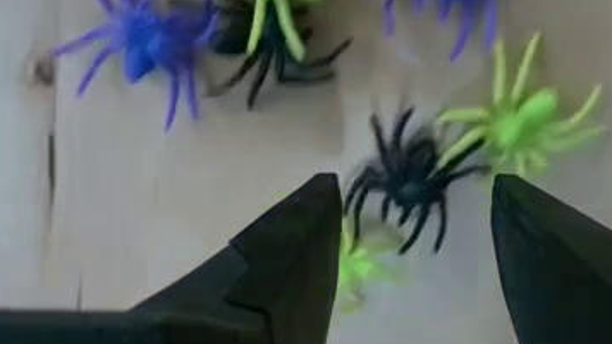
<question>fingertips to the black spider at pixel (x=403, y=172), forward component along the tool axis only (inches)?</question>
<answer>0.4 inches</answer>
